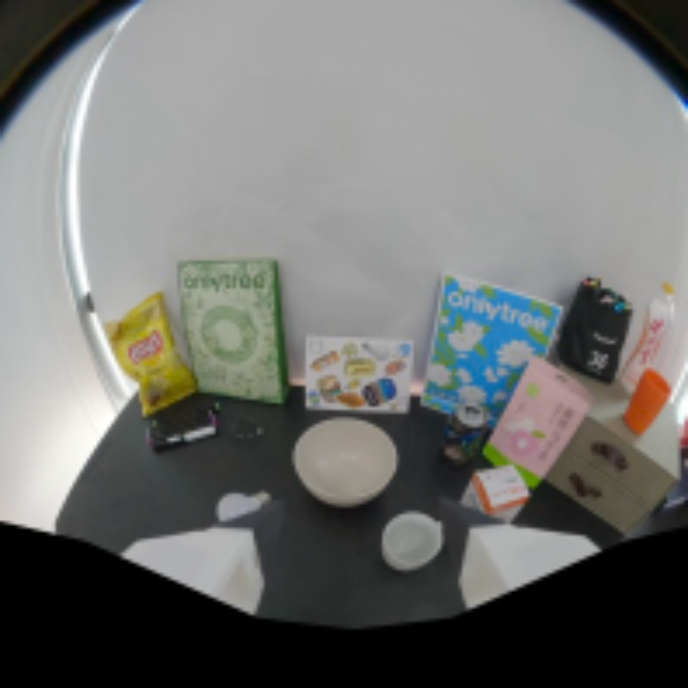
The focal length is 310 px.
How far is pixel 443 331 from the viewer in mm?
514

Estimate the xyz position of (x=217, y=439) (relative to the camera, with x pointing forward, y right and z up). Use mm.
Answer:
(521, -242, -179)

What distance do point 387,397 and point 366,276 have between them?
243 millimetres

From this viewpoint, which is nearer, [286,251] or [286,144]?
[286,144]

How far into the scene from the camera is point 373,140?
37.7 cm

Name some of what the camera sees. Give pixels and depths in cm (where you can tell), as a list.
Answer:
- green box (231, 328): 54.4 cm
- small white cup (411, 540): 33.7 cm
- white bowl (345, 460): 47.7 cm
- orange cup (648, 401)
- blue box (488, 345): 47.8 cm
- black bag (595, 331): 38.6 cm

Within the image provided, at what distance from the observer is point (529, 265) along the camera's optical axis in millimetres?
461

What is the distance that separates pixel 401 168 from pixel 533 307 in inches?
11.64

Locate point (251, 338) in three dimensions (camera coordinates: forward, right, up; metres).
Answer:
(0.549, -0.172, 0.011)

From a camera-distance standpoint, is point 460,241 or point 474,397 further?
point 474,397

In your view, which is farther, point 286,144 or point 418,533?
point 286,144

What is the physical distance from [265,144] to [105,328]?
1.472 ft

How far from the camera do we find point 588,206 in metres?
0.372

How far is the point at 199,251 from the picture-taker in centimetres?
49.9

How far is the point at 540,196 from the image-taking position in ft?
1.270

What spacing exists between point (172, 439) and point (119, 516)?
0.639ft

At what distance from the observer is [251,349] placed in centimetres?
55.9

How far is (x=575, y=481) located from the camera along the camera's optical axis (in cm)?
37.6
